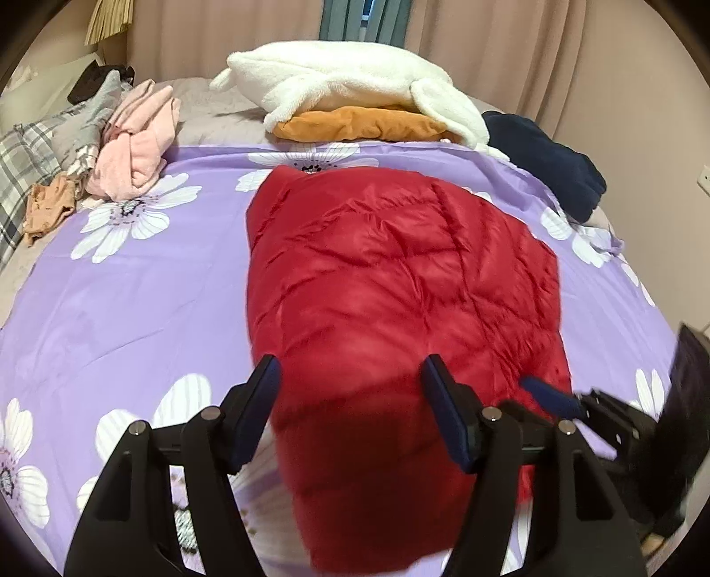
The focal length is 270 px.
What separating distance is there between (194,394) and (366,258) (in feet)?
0.59

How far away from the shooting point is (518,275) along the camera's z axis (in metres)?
0.15

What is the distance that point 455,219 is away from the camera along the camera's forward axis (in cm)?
14.5

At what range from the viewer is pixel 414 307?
0.440ft

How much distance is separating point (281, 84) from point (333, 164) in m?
0.18

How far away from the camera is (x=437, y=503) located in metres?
0.09

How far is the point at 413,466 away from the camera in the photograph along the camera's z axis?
0.315ft

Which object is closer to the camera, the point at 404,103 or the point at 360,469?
the point at 360,469

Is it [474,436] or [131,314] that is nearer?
[474,436]

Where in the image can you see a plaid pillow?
(26, 168)

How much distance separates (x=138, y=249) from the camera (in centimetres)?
28.1

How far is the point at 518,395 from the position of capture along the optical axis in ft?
0.52

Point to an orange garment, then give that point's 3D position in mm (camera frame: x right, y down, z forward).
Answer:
(359, 124), at (8, -279, 395)

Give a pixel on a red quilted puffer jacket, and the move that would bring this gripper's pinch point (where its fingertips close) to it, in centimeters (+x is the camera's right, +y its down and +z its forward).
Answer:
(390, 275), offset (1.8, -4.3, 0.8)

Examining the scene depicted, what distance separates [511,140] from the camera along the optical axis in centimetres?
44.8

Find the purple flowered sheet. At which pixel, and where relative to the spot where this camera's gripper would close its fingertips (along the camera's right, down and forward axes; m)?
(134, 283), offset (-0.264, -0.044, 0.117)

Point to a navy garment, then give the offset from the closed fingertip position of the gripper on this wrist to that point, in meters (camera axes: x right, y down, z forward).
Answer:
[546,160], offset (0.405, -0.312, 0.289)

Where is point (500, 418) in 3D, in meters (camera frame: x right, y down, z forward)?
(0.046, 0.040, 0.070)

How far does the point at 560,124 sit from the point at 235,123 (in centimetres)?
156.5

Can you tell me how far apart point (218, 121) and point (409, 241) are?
528 millimetres

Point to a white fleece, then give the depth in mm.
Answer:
(355, 81), 365 mm

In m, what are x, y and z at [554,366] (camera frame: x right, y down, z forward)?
(0.152, 0.057, 0.162)
